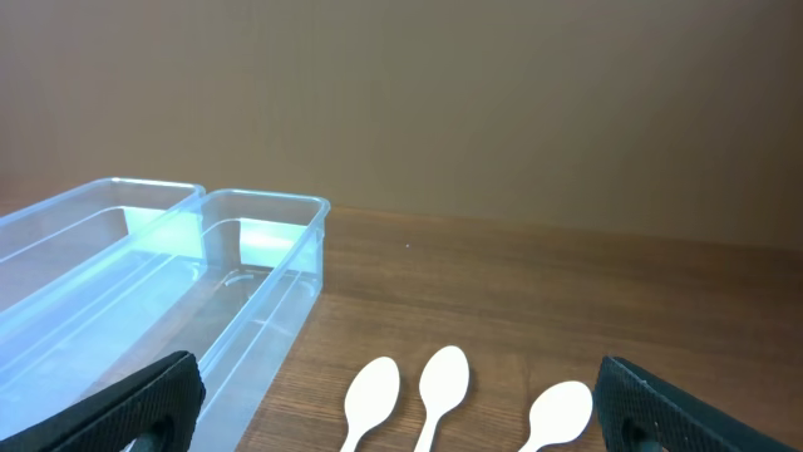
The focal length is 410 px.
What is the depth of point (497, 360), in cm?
36.3
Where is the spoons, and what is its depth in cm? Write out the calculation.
Location: (442, 378)
Edge pixels: (420, 397), (462, 400)
Size in the image = √((462 - 420)² + (400 - 397)²) = 42 px
True size ≈ 3.2 cm
Distance = focal length × true size / size in the image = 410 × 3.2 / 42 = 31.2 cm
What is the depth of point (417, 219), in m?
0.621
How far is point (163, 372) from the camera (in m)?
0.080
